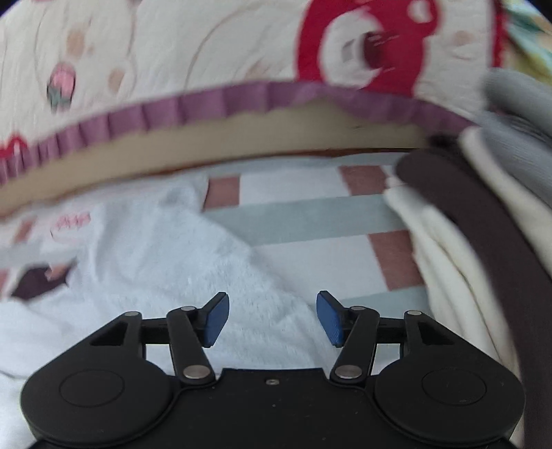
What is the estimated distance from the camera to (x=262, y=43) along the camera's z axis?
24.0 cm

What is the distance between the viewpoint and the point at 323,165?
0.345 metres

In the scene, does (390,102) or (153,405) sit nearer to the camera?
(153,405)

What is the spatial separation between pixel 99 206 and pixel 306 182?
318 mm

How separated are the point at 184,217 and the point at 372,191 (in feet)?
0.776

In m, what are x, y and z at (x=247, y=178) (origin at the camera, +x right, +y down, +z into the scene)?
(-0.031, -0.080, 0.338)

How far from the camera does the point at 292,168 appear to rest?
0.345 meters

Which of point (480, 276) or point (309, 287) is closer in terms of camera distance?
point (480, 276)

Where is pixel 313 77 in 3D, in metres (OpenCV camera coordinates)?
(0.054, -0.201, 0.272)

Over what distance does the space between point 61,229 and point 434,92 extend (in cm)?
62.2

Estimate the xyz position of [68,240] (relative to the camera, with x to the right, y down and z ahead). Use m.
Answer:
(-0.309, 0.004, 0.299)

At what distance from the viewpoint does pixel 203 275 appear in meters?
0.242

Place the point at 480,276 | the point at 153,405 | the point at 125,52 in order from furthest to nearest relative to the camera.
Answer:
the point at 125,52
the point at 480,276
the point at 153,405

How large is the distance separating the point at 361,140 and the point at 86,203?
0.456m

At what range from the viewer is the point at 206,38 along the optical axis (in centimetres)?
22.8

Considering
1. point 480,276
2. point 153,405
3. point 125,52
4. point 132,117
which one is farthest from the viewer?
point 132,117

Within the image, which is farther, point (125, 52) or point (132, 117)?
point (132, 117)

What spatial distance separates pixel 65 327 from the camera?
20.5cm

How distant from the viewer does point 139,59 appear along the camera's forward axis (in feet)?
0.756

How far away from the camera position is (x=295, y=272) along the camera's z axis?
239 mm

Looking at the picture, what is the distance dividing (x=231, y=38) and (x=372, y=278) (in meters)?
0.310

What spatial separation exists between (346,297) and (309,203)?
12.5 centimetres

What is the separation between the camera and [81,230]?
0.308m
